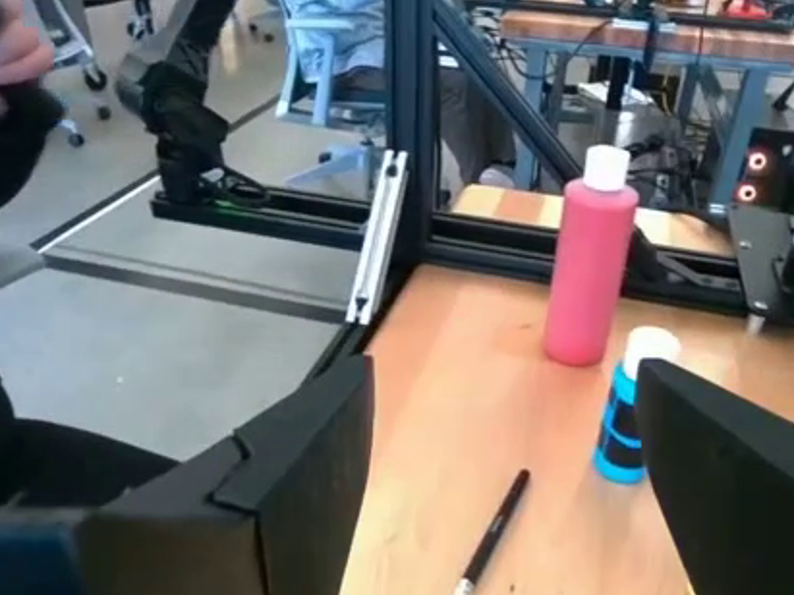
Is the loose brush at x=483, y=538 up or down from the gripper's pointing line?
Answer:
down
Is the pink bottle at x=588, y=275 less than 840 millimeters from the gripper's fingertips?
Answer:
yes
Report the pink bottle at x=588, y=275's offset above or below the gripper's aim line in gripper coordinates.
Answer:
0.096 meters down
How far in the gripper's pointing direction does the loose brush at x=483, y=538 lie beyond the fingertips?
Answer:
0.180 meters
